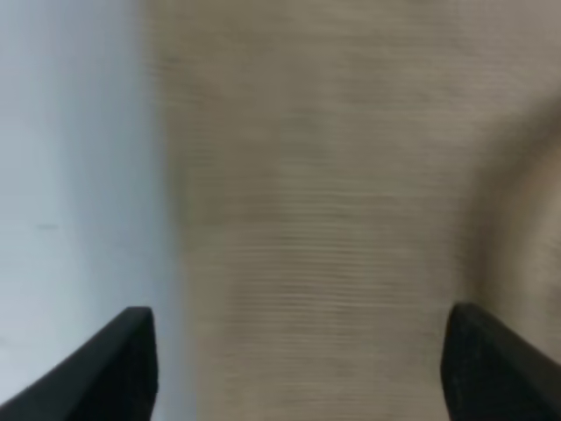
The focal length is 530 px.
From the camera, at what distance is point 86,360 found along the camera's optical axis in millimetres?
95

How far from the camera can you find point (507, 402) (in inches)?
3.66

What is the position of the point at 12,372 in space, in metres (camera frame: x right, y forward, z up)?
(-0.111, 0.219, -0.065)

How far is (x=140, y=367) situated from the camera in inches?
4.38

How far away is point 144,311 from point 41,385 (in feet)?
0.101

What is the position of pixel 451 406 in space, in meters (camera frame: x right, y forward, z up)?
(0.037, 0.119, -0.043)

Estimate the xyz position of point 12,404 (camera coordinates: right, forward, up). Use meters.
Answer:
(-0.042, 0.083, -0.030)

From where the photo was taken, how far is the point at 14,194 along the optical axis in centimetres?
20.4

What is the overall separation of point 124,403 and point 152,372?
0.017m

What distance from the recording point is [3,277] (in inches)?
8.28

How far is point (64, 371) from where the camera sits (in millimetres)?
92

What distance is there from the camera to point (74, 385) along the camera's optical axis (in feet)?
0.288

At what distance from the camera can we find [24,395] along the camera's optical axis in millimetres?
85

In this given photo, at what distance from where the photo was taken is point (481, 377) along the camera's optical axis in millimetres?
103
